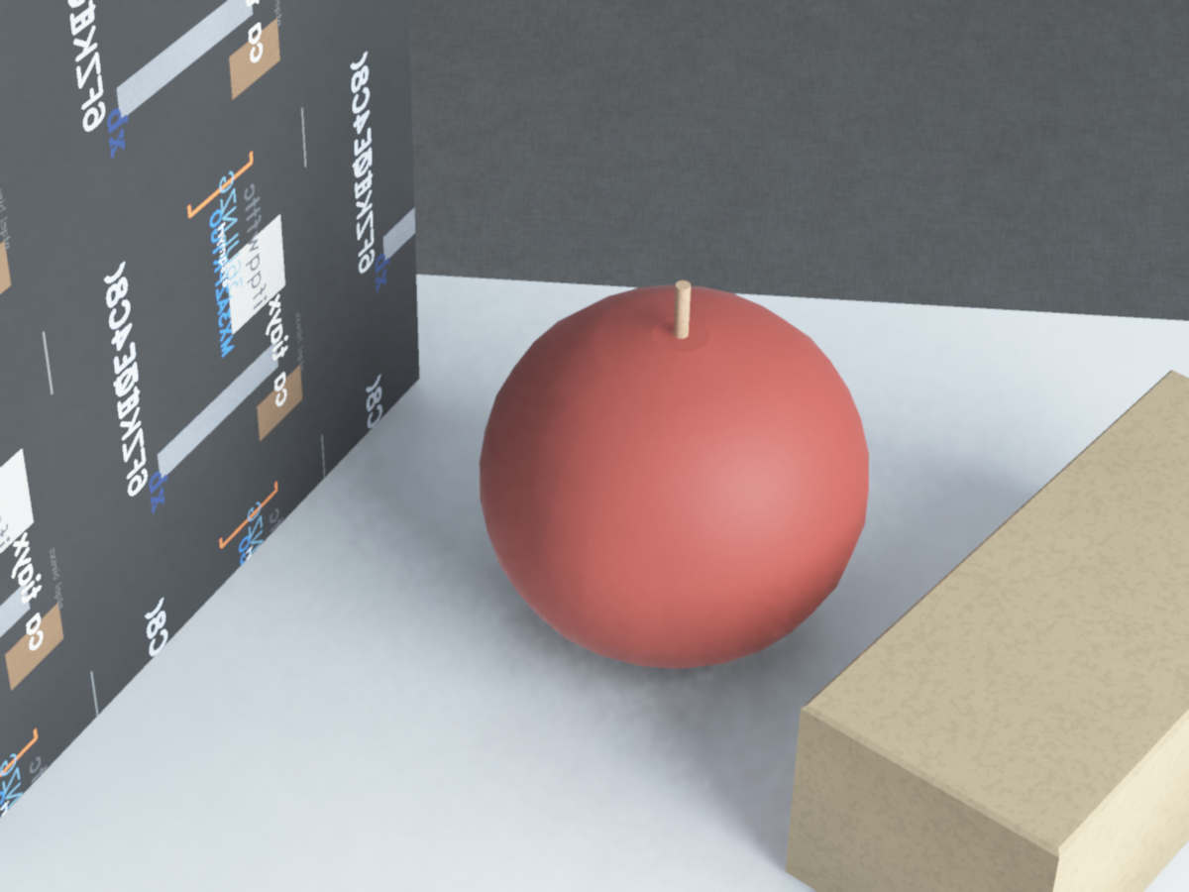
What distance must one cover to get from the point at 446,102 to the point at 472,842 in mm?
3007

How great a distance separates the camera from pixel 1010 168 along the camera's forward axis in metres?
3.320

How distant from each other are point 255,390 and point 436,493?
5.0 cm

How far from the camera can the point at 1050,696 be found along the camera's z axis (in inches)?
16.68

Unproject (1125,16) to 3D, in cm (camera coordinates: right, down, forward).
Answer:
(70.4, -57.0, 360.2)

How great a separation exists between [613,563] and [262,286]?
82 mm

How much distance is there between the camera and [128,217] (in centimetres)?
42.9

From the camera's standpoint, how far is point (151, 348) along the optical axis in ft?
1.468

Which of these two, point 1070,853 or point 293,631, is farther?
point 293,631

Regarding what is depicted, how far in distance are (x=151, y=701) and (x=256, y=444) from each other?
5.0 cm

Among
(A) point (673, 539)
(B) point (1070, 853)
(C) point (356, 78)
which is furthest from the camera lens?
(C) point (356, 78)

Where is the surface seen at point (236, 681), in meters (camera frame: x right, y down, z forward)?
(-0.063, 0.041, 0.479)

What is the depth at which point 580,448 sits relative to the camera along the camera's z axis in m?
0.447

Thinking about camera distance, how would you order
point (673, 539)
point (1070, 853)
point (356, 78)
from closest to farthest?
point (1070, 853)
point (673, 539)
point (356, 78)

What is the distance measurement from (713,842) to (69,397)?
0.128m

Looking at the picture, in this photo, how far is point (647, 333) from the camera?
45.6 centimetres

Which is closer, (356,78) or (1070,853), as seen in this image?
(1070,853)

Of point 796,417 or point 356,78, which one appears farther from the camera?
point 356,78

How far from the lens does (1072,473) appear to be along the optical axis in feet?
1.527

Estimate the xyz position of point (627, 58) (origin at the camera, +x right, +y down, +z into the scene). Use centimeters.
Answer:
(4.3, -49.8, 349.9)

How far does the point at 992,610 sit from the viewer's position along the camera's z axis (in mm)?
439

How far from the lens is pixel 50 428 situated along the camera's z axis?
0.428m

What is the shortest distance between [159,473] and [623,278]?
2.680m
